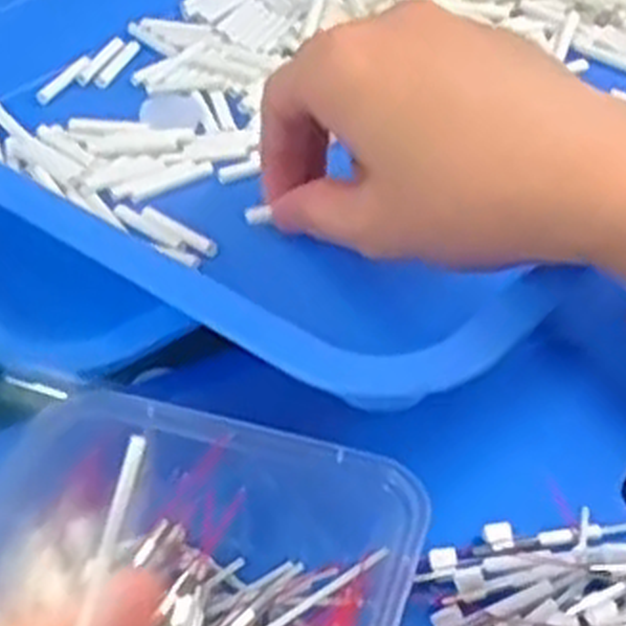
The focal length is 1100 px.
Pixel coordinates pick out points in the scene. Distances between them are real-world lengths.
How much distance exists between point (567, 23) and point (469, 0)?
41 millimetres

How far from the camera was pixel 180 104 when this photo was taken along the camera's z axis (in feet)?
1.35

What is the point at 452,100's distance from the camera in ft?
0.92

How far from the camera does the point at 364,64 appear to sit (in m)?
0.29

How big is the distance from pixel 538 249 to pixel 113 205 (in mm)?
154

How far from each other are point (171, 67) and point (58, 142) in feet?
0.21

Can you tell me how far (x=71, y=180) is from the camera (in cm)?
37.4

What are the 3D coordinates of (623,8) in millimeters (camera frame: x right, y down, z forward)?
(127, -124, 452)

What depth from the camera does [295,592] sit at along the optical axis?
1.066 ft

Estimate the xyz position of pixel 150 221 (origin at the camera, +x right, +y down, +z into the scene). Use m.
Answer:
(-0.052, -0.029, 0.361)

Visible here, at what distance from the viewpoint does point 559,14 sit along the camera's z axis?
45.3 cm

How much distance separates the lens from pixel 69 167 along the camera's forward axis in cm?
38.0

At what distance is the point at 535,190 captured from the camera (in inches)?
10.61

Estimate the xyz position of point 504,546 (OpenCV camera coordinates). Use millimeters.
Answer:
(63, 76, 353)

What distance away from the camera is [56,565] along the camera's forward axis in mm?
295
